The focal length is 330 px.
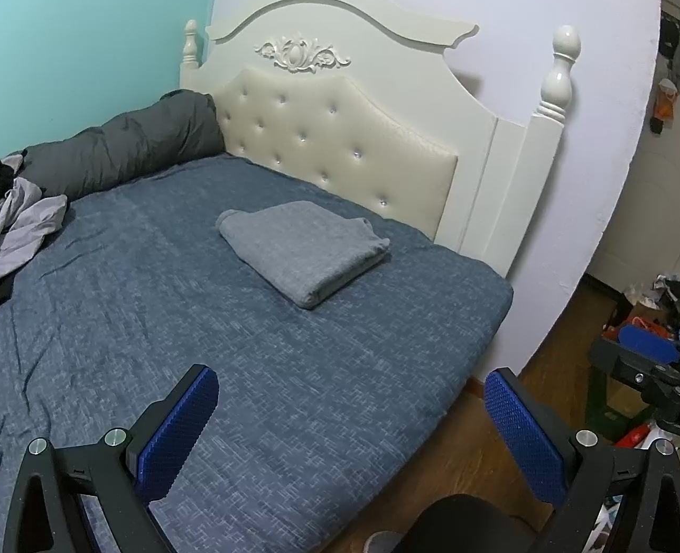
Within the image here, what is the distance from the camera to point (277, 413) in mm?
379

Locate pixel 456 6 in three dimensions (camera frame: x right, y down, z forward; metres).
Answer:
(0.272, -0.639, 0.532)

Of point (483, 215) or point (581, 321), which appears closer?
point (483, 215)

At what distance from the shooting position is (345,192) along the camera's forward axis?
0.856m

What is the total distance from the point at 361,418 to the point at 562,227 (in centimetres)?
60.0

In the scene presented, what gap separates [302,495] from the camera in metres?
0.293

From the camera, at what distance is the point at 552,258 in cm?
65.1

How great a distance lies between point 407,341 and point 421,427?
14.4 cm

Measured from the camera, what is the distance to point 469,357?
18.91 inches

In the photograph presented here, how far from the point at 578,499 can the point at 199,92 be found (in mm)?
1424

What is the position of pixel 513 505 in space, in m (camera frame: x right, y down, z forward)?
(0.491, 0.665, 0.658)

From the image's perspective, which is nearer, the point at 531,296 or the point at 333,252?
the point at 333,252

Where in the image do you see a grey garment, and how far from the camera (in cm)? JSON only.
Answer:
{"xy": [303, 249], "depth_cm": 58.5}

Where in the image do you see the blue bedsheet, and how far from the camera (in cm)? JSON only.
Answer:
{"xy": [149, 360], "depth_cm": 41.9}

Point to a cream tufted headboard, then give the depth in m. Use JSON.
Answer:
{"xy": [339, 138], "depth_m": 0.787}

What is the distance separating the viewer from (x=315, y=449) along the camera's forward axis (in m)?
0.342

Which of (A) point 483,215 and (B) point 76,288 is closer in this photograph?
(B) point 76,288

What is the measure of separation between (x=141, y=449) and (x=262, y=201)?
2.613ft

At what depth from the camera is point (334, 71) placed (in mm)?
710

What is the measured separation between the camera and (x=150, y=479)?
6.5 centimetres

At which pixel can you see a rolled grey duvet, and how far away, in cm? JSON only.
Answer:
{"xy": [122, 148], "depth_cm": 79.8}
